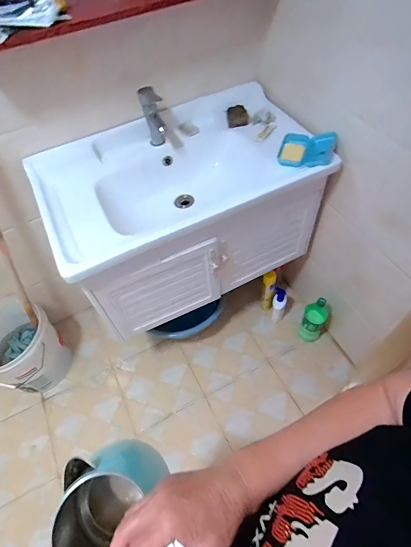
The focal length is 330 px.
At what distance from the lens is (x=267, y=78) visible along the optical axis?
1.098m

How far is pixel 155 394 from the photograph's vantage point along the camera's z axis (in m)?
1.423

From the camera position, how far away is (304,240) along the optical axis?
121.2 cm

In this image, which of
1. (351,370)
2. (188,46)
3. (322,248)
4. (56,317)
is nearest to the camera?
(188,46)

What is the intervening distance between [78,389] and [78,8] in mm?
1343

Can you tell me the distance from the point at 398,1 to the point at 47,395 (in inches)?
66.21

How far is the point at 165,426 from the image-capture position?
4.292ft

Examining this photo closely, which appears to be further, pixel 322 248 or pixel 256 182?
pixel 322 248

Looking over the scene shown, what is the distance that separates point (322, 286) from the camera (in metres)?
1.359

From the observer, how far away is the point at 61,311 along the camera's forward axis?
60.96 inches

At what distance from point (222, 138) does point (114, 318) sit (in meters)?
0.680

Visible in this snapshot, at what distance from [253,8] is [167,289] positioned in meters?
0.836

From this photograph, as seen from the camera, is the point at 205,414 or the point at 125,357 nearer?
the point at 205,414

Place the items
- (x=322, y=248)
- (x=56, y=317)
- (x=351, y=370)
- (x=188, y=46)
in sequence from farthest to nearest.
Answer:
(x=56, y=317) > (x=351, y=370) > (x=322, y=248) > (x=188, y=46)

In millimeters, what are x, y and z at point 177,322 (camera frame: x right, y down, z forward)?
(-130, 228, 1541)

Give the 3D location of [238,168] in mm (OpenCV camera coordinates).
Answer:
(105, -335, 1053)

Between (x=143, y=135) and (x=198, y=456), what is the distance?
3.804 feet

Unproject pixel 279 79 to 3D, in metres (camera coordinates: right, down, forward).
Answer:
(0.237, -0.621, 1.058)

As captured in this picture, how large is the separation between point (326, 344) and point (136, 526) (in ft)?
4.273

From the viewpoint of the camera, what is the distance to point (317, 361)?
1.430m

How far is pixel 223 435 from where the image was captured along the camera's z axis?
1299mm

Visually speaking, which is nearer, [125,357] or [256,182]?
[256,182]

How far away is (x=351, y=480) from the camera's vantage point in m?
0.254
